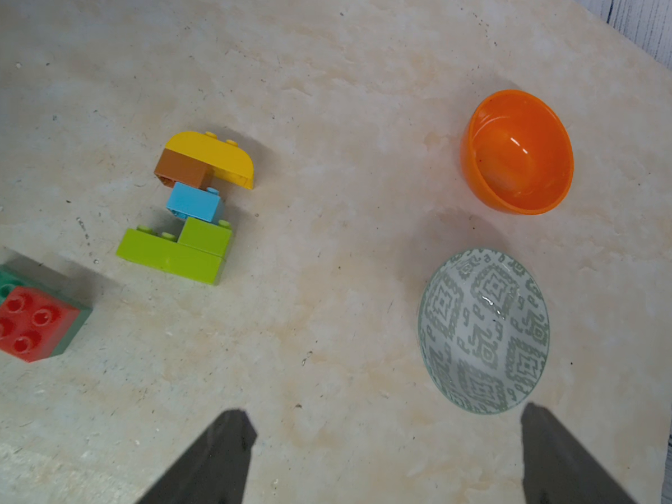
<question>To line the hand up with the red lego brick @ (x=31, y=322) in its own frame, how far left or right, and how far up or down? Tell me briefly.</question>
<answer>Shift 21.6 centimetres left and 7.3 centimetres down.</answer>
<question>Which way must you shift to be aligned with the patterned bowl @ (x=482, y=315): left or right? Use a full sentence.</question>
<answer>With respect to the fingers, the patterned bowl is located on the right.</answer>
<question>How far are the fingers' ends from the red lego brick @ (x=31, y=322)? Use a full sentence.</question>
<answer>Right now, the red lego brick @ (x=31, y=322) is 25.2 centimetres from the gripper tips.</answer>
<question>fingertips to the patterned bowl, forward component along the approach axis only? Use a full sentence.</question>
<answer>Along the gripper's pointing direction, the patterned bowl lies ahead of the fingertips by 19.5 centimetres.</answer>
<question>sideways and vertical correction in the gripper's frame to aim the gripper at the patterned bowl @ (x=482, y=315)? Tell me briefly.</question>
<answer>It's 8.1 centimetres right and 14.5 centimetres down.</answer>
